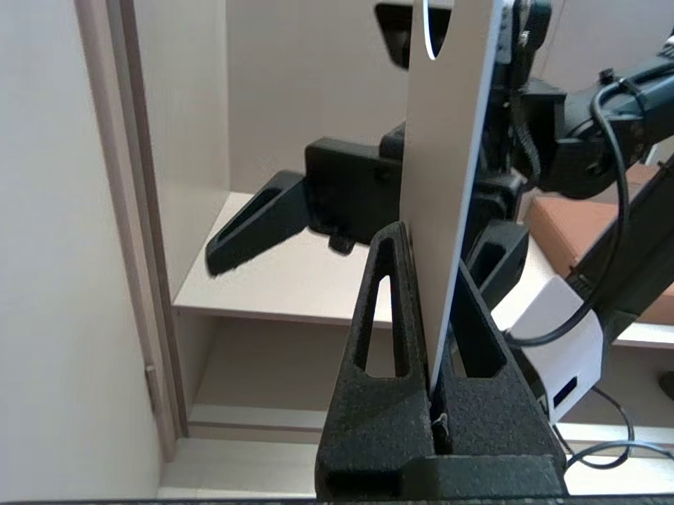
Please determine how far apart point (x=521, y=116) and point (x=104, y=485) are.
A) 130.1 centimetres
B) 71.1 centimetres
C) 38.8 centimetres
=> B) 71.1 centimetres
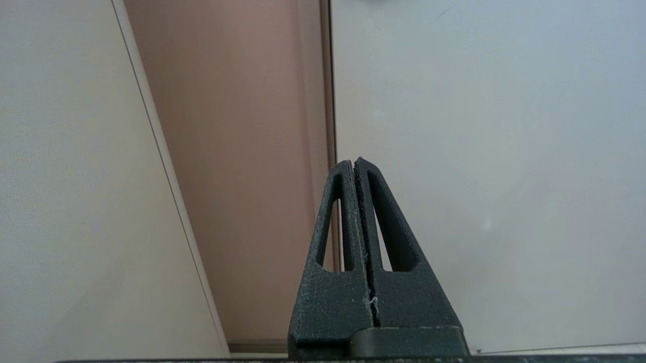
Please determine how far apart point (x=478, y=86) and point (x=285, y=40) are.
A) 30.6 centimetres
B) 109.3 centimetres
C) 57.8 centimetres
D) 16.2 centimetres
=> A) 30.6 centimetres
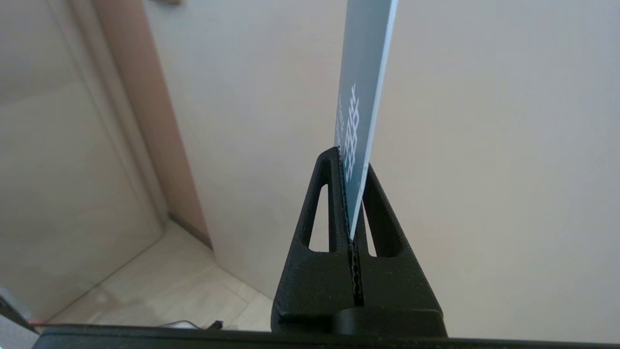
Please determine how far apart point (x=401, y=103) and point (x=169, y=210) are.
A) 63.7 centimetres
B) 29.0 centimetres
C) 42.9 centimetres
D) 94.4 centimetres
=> D) 94.4 centimetres
